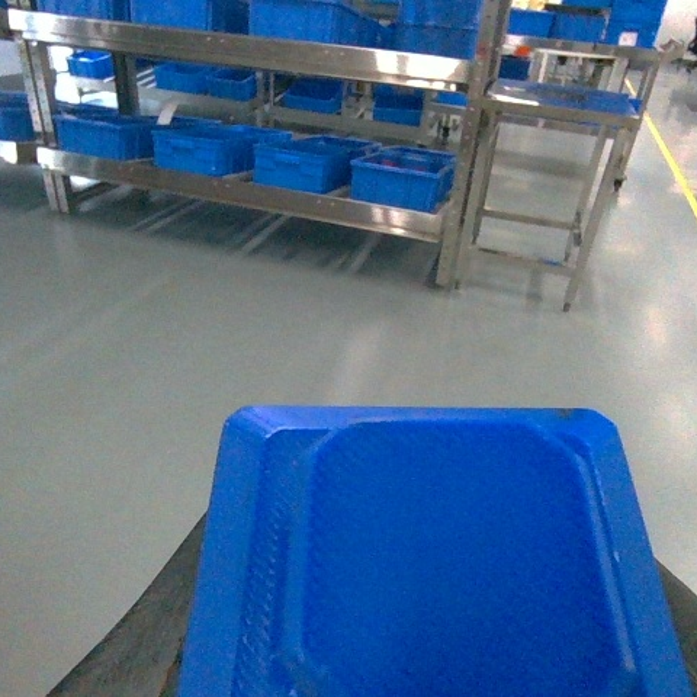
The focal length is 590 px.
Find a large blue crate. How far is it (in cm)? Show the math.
Position in the image: (410, 552)
Edges: (202, 551), (651, 551)
Span in pixels = 651 - 202 = 449 px
Physical span ~ 5.0 cm
Distance from the camera = focal length * physical span / span in pixels = 590 * 5.0 / 449 = 6.6 cm
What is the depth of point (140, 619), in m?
0.064
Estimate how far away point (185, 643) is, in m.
0.061
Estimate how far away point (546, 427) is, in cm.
7.0
